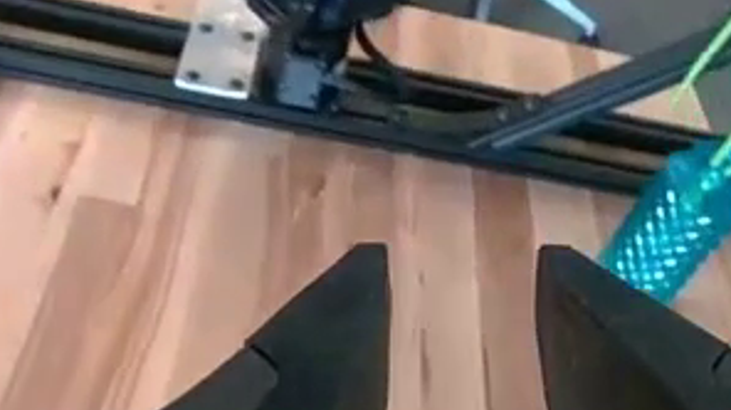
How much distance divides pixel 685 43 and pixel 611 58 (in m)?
0.214

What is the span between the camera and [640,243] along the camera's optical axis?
485 millimetres

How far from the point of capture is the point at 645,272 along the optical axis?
48.9 cm

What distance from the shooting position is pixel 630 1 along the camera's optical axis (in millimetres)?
2558

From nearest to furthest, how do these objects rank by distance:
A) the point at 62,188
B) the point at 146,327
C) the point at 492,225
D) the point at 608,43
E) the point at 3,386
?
the point at 3,386 → the point at 146,327 → the point at 62,188 → the point at 492,225 → the point at 608,43

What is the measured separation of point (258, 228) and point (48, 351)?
0.464 feet

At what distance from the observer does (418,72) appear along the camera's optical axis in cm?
62.3

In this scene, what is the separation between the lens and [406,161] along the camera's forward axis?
57.9cm

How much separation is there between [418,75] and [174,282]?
25.8 cm

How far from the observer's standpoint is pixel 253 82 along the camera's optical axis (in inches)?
22.06

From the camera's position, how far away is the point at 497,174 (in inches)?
23.25

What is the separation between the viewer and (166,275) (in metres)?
0.474

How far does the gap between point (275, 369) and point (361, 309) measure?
0.051 feet

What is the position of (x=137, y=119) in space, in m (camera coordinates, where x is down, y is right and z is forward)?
(-0.059, -0.154, 0.546)

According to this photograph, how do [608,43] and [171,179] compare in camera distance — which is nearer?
[171,179]

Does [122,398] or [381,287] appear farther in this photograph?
[122,398]

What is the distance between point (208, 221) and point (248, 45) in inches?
5.88

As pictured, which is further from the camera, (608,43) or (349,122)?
(608,43)

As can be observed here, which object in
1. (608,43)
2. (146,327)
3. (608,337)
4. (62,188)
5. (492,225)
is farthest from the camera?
(608,43)

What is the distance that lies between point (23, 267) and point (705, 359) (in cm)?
44.4

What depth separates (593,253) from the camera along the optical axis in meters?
0.562

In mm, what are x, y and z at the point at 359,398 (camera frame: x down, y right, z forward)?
(17, 0, 74)

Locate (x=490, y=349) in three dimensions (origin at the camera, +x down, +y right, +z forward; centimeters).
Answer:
(8.7, 7.6, 49.0)
